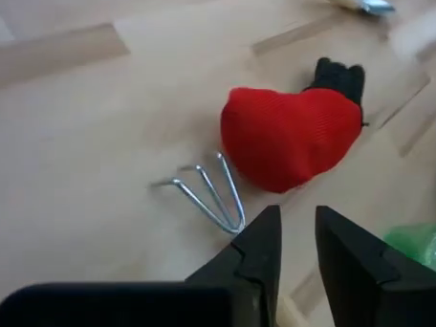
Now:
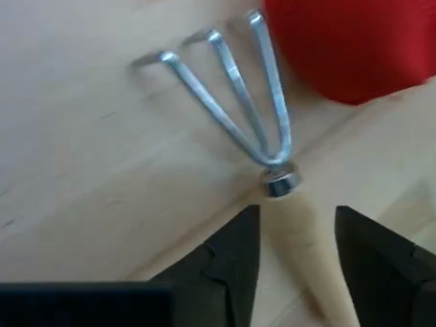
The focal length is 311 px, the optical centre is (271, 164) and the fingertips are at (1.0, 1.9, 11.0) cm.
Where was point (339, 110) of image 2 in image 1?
[274, 196]
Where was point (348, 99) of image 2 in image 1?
[276, 190]
